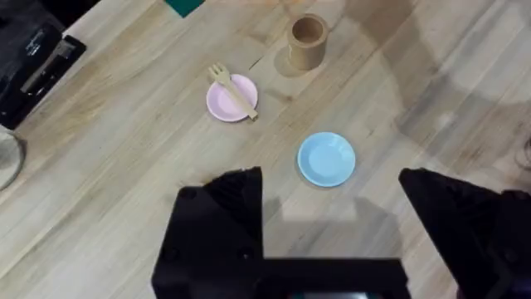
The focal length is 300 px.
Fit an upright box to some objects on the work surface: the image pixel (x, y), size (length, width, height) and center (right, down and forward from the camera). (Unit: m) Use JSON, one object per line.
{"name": "wooden cup", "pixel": [307, 33], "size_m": [0.062, 0.053, 0.058], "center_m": [0.063, -0.158, 0.459]}

